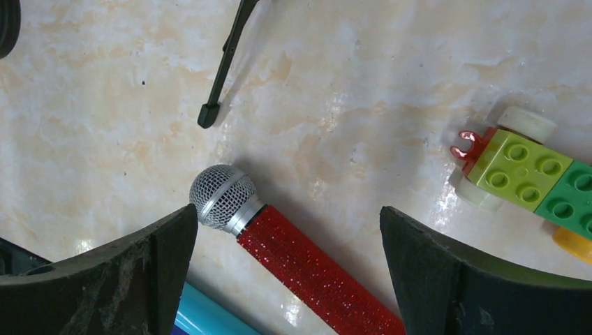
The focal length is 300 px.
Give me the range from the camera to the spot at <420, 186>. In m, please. approximately 0.22 metres
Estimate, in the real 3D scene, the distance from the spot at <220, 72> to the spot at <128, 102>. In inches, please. approximately 5 inches
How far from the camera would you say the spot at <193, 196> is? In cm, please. approximately 22 centimetres
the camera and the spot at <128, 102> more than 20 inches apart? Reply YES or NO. NO
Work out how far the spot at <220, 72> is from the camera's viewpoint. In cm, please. approximately 23 centimetres
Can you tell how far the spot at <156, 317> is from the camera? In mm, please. approximately 103 millimetres
